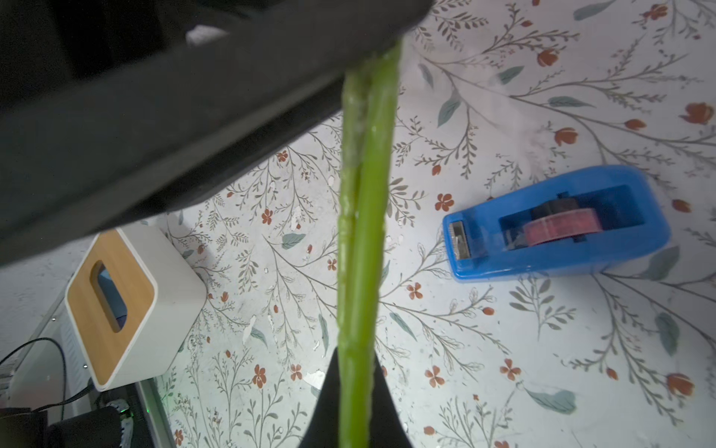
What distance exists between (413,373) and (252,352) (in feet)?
0.574

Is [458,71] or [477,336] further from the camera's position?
[458,71]

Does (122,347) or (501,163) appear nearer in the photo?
(501,163)

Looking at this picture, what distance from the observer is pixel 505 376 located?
0.183m

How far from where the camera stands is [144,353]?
28.0cm

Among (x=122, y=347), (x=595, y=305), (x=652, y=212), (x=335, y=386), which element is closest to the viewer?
(x=335, y=386)

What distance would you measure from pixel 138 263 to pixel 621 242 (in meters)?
0.430

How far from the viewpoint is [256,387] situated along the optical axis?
26.2cm

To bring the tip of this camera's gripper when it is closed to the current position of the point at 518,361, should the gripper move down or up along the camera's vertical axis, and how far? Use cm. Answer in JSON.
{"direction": "down", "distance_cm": 4.6}

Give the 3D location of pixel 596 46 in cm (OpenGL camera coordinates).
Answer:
(20.4, 13.6, -21.1)

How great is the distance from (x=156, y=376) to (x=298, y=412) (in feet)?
0.678

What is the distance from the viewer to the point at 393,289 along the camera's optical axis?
23.0 cm

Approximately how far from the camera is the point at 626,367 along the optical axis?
0.526 ft

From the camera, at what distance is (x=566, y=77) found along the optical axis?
21.4 cm

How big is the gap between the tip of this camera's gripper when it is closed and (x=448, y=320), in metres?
0.138

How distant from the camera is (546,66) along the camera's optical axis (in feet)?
0.732

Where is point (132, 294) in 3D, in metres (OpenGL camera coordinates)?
(-0.253, -0.079, -0.284)

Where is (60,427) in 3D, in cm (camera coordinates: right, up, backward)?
(-30.8, -20.3, -26.2)

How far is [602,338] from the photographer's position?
0.550 ft

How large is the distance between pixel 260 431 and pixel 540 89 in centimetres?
40.0

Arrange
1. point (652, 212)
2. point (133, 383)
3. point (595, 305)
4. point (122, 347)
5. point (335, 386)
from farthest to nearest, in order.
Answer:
1. point (133, 383)
2. point (122, 347)
3. point (595, 305)
4. point (652, 212)
5. point (335, 386)

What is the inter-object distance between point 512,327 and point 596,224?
88mm

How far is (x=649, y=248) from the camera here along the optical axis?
135mm

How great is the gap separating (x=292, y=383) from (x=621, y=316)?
10.58 inches

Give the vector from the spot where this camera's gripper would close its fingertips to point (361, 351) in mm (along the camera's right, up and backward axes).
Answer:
(1, 20, 33)

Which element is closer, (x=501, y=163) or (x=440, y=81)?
(x=501, y=163)

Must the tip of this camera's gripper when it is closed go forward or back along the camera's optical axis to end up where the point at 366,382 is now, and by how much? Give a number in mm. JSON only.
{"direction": "back", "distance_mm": 34}
